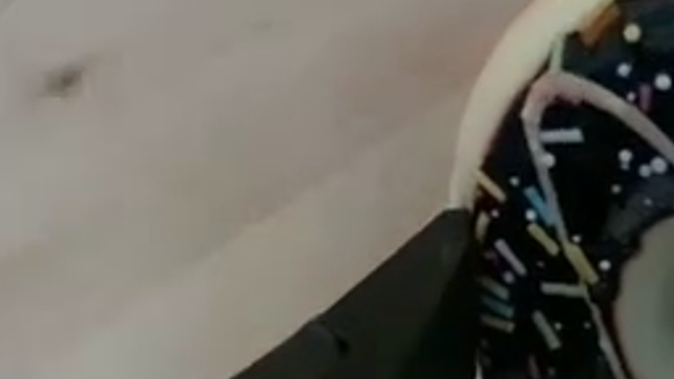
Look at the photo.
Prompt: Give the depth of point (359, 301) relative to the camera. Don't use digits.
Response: eighty-three millimetres

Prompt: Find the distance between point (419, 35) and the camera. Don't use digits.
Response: one hundred twenty millimetres

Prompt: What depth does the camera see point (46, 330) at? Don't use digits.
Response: one hundred thirty-six millimetres

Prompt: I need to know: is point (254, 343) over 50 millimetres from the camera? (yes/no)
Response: yes

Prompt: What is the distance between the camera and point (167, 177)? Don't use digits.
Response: one hundred twenty-nine millimetres

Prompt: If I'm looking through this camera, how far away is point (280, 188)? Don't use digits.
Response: one hundred twenty-seven millimetres

